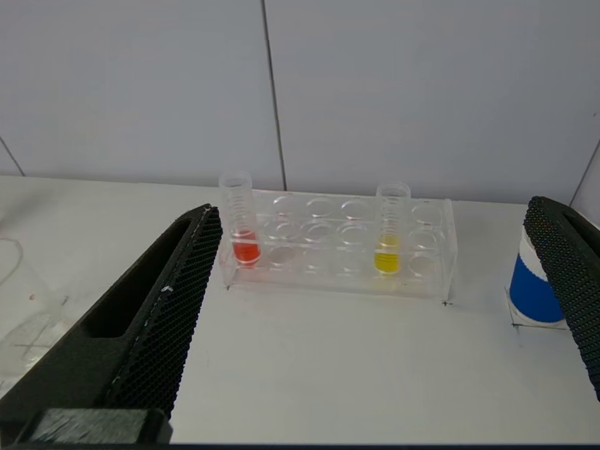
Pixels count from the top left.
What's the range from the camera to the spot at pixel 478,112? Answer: 46.5 centimeters
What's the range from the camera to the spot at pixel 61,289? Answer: 46.4 centimeters
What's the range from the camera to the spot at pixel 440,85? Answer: 45.3 centimeters
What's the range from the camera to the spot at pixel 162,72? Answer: 50.4 centimeters
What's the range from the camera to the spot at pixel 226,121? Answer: 53.4 centimeters
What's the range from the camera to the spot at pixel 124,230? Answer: 53.1 centimeters
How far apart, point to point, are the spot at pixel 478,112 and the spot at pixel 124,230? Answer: 45.6 centimeters
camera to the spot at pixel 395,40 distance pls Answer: 43.2 centimeters
